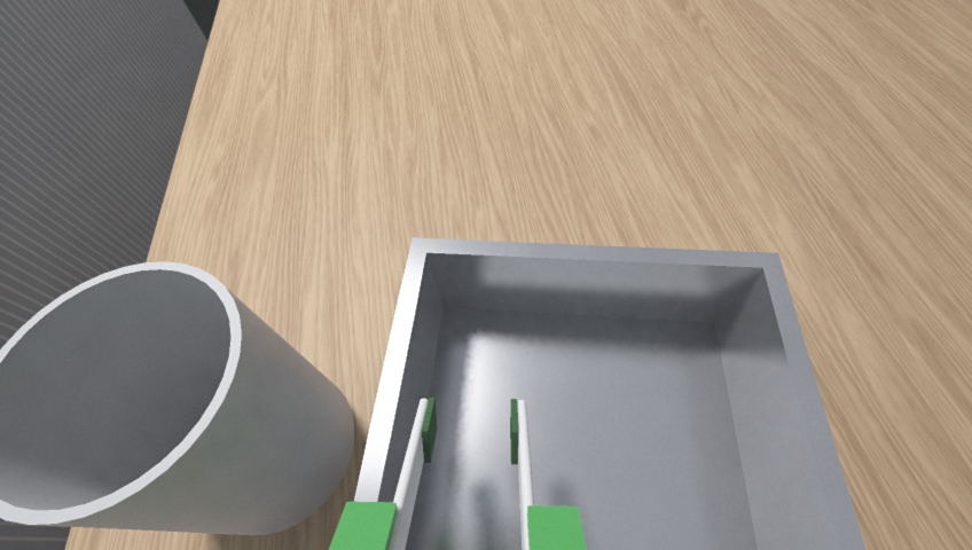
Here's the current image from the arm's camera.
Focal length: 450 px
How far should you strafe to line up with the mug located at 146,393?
Maybe 13.2 centimeters to the left.
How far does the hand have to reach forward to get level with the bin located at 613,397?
Around 4.4 centimeters to go.
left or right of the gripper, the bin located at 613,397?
I'd say right.
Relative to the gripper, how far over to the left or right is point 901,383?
Maybe 20.2 centimeters to the right.
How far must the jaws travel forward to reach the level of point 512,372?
About 5.4 centimeters.
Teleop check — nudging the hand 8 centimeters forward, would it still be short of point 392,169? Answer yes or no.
yes
